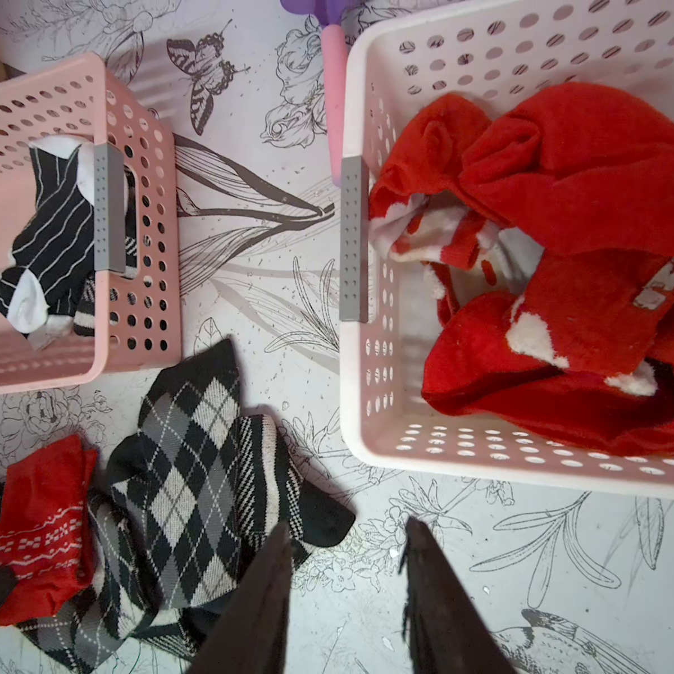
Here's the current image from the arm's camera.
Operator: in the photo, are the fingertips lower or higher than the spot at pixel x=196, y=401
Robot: lower
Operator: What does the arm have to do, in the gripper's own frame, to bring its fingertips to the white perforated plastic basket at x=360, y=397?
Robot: right by 0.5 centimetres / down by 2.1 centimetres / forward by 8.8 centimetres
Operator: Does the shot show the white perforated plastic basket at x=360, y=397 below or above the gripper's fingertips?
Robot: above
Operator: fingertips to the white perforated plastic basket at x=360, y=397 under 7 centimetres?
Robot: no
